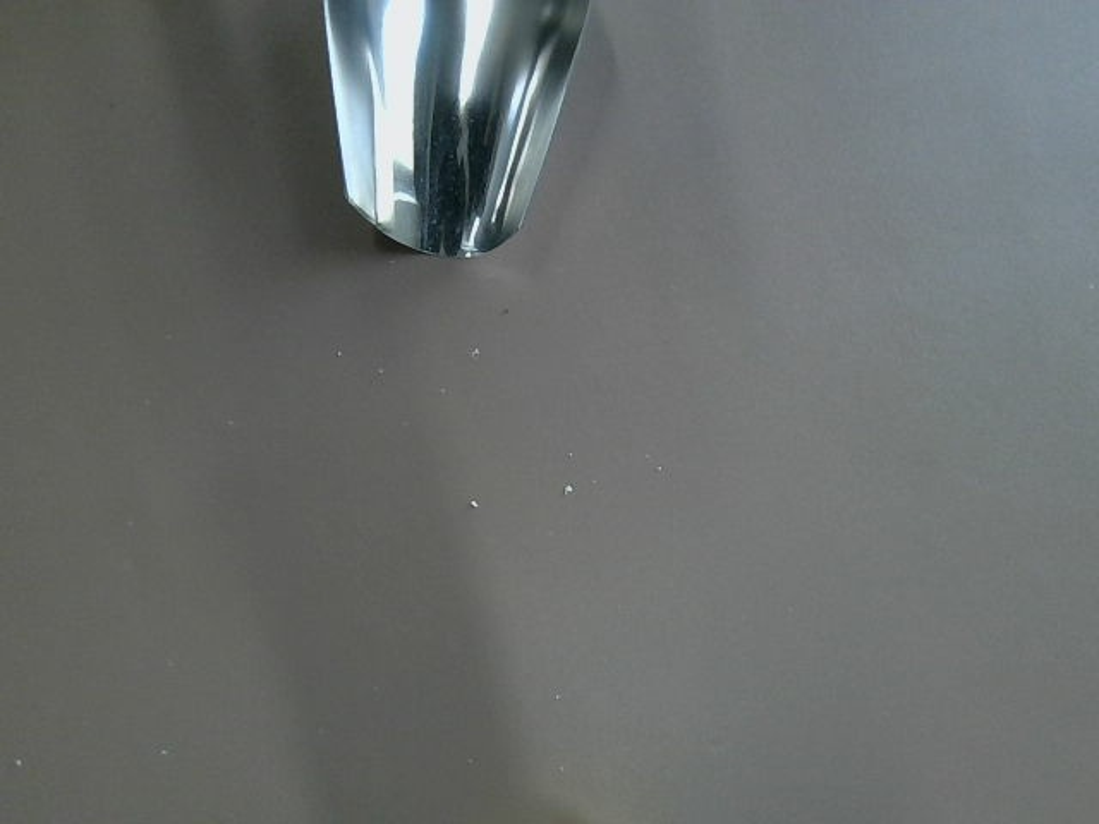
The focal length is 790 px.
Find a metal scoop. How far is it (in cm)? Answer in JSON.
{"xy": [450, 121], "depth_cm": 29.8}
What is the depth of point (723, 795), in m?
0.33
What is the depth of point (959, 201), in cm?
31.3
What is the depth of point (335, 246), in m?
0.33
